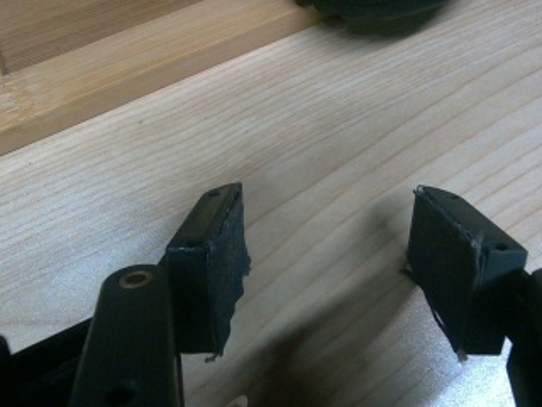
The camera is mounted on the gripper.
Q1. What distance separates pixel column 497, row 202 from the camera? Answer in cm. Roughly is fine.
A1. 11

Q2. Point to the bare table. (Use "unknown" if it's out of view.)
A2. column 410, row 119

